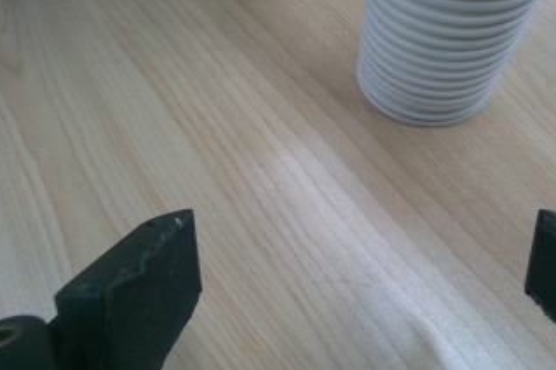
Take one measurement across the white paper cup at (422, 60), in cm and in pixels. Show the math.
True size: about 6.9 cm
Opposite edges: (358, 60), (506, 60)
Size in the image = 506 - 358 = 148 px
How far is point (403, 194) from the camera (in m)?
0.173
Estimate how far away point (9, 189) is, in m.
0.174
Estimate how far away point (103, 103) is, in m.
0.198
